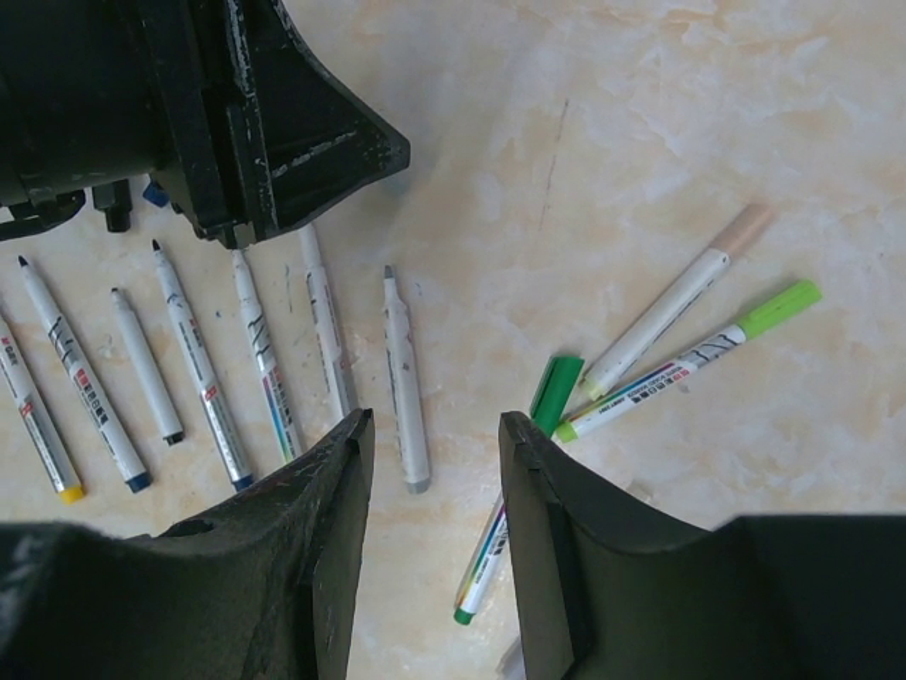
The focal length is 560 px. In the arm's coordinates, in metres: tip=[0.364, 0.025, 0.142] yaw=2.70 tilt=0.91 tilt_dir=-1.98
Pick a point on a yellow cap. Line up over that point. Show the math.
Yellow cap: pixel (74, 495)
Spot straight below the gripper: (452, 394)
Offset right in the image ~ -0.192 m
Offset up in the image ~ -0.052 m
Image right, in the arm's axes = (cos(yaw), sin(yaw)) = (cos(2.70), sin(2.70)) = (-0.904, 0.427)
Image up, in the arm's axes = (-sin(yaw), cos(yaw)) = (-0.427, -0.904)
Move = offset right * image right + offset up * image up = -0.192 * (-0.904, 0.427) + (-0.052) * (-0.427, -0.904) = (0.196, -0.035) m
Goal = tip + move = (0.364, 0.025) + (0.196, -0.035) = (0.560, -0.010) m
Distance to move = sqrt(0.196**2 + (-0.035)**2) = 0.199 m
Lined up already (within 0.02 m)? 0.199 >= 0.02, so no
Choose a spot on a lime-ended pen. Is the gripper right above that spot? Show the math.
Lime-ended pen: pixel (800, 296)
Spot straight below the gripper: (452, 394)
Offset right in the image ~ 0.164 m
Offset up in the image ~ 0.048 m
Image right, in the arm's axes = (cos(yaw), sin(yaw)) = (cos(2.70), sin(2.70)) = (-0.904, 0.427)
Image up, in the arm's axes = (-sin(yaw), cos(yaw)) = (-0.427, -0.904)
Move = offset right * image right + offset up * image up = 0.164 * (-0.904, 0.427) + 0.048 * (-0.427, -0.904) = (-0.169, 0.027) m
Goal = tip + move = (0.364, 0.025) + (-0.169, 0.027) = (0.195, 0.052) m
Distance to move = sqrt((-0.169)**2 + 0.027**2) = 0.171 m
Lined up (within 0.02 m)? 0.171 >= 0.02, so no
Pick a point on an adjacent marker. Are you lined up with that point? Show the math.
Adjacent marker: pixel (92, 395)
Spot straight below the gripper: (452, 394)
Offset right in the image ~ -0.182 m
Offset up in the image ~ -0.002 m
Image right, in the arm's axes = (cos(yaw), sin(yaw)) = (cos(2.70), sin(2.70)) = (-0.904, 0.427)
Image up, in the arm's axes = (-sin(yaw), cos(yaw)) = (-0.427, -0.904)
Move = offset right * image right + offset up * image up = -0.182 * (-0.904, 0.427) + (-0.002) * (-0.427, -0.904) = (0.165, -0.076) m
Goal = tip + move = (0.364, 0.025) + (0.165, -0.076) = (0.529, -0.051) m
Distance to move = sqrt(0.165**2 + (-0.076)**2) = 0.182 m
Lined up (within 0.02 m)? 0.182 >= 0.02, so no
